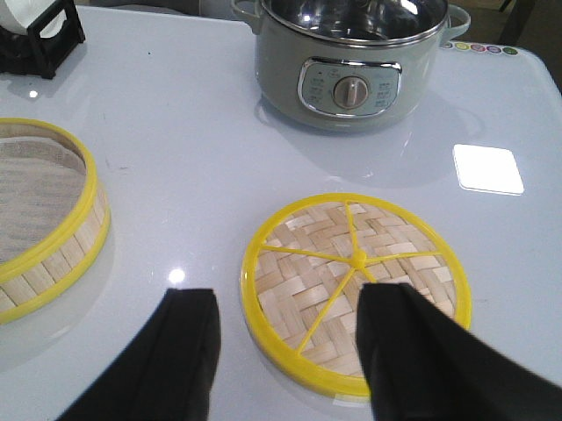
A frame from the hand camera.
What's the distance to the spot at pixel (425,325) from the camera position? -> 9 cm
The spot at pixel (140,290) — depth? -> 42 cm
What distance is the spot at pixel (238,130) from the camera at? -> 58 cm
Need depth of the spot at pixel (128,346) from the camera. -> 9 cm
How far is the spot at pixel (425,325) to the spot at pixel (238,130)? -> 51 cm
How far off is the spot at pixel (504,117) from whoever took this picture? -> 63 cm
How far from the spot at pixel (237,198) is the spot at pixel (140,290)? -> 15 cm
